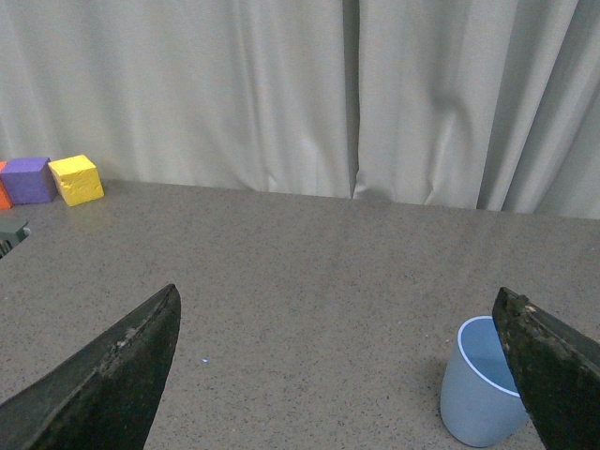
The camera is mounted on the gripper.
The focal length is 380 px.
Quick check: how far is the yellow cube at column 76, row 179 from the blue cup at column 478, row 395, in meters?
0.656 meters
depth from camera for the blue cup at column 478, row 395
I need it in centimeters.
28.8 centimeters
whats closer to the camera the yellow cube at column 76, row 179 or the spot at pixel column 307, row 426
the spot at pixel column 307, row 426
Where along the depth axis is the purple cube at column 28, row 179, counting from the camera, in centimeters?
61.7 centimeters
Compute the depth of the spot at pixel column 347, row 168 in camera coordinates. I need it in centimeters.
67.3 centimeters
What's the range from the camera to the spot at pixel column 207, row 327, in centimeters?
43.3 centimeters
